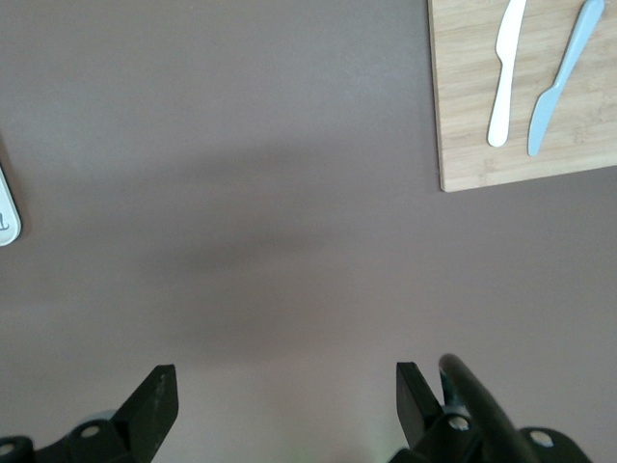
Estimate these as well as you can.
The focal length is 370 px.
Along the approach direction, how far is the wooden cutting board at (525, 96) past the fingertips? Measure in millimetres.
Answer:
296
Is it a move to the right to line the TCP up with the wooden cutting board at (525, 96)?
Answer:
Yep.
